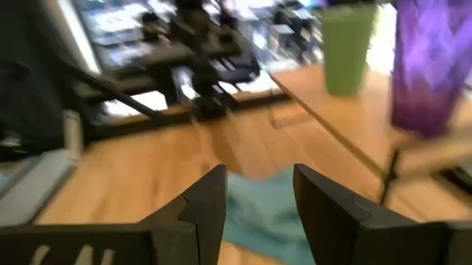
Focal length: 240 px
(1) Would you disagree or agree with calling it a mistake to say the purple tumbler is right of the gripper from the camera's view?
Solution: disagree
(2) If the green cup were moved farther out on its current side of the gripper, which way would it go in the image, right or left?
Solution: right
(3) Which of the purple tumbler or the green cup does not have the other one to its left, from the camera's view?
Solution: the green cup
